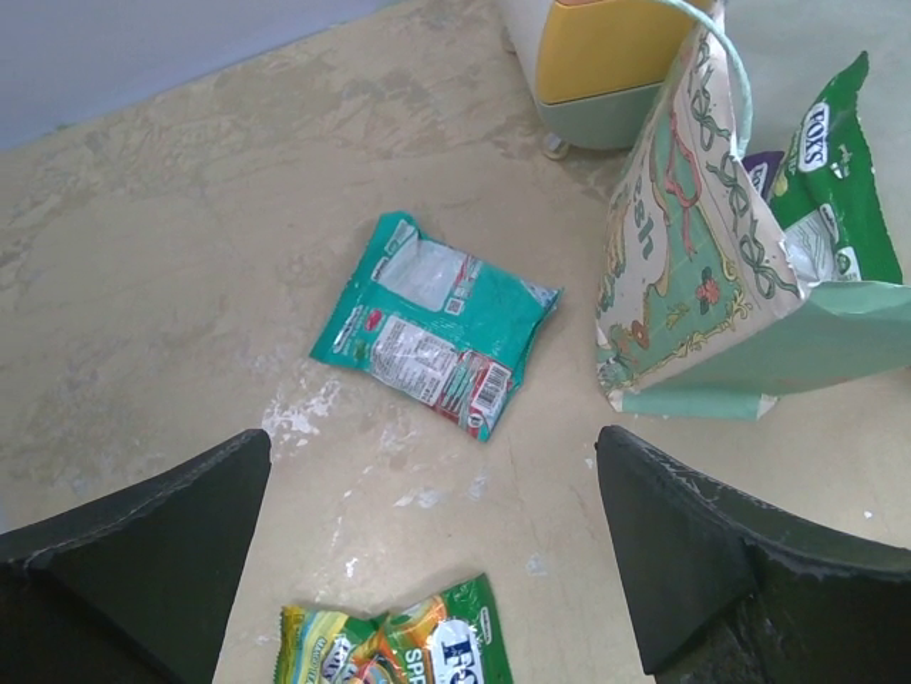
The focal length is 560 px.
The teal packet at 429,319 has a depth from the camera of 41.2 centimetres.
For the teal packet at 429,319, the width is 14.9 centimetres.
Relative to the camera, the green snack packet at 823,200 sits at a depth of 28.4 centimetres.
